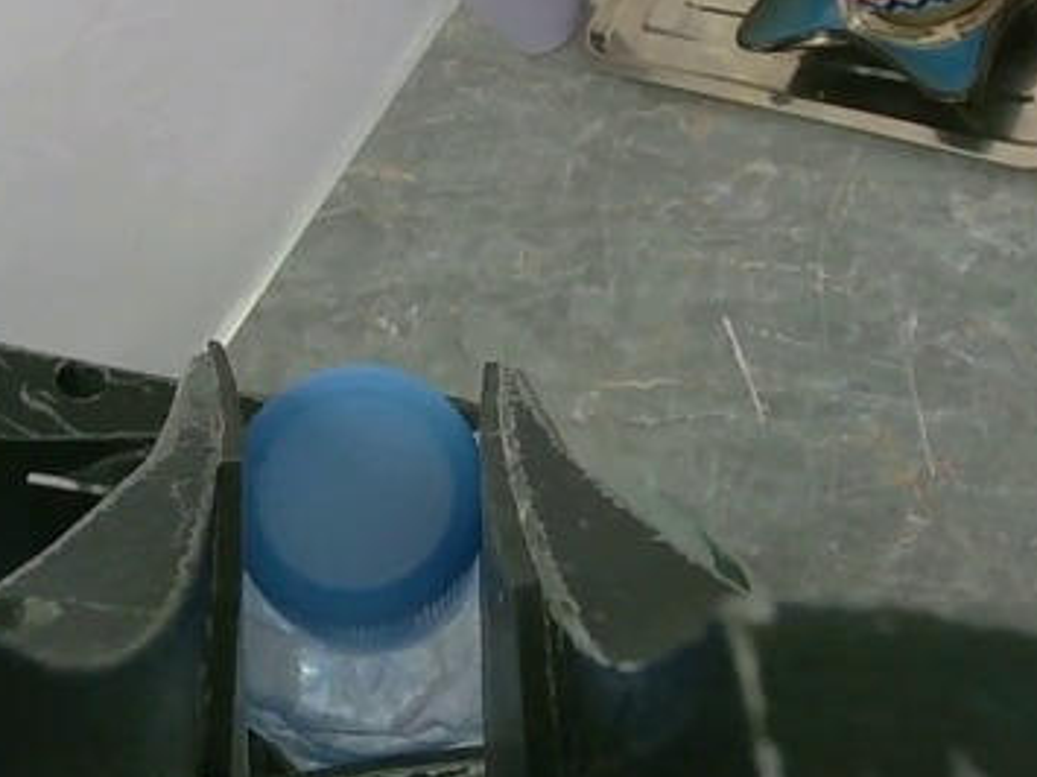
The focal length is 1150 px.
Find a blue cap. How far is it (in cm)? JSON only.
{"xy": [360, 489], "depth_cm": 12.2}
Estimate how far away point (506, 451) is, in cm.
11.1
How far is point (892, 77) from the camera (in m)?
0.649
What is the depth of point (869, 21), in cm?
65.9
